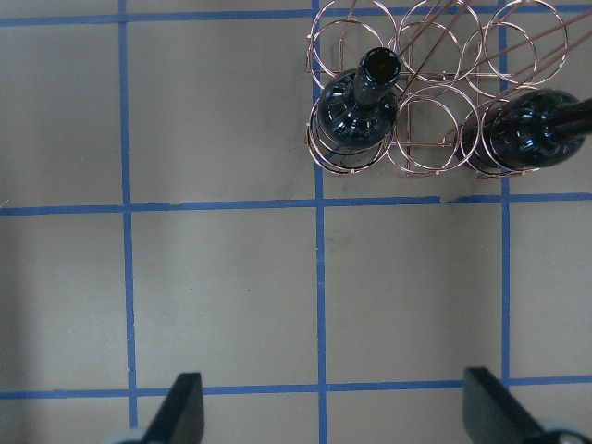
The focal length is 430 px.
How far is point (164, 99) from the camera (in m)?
0.537
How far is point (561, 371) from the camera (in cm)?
55.2
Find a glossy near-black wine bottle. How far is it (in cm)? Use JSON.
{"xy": [358, 101], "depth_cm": 33.9}
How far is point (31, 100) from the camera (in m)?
0.535
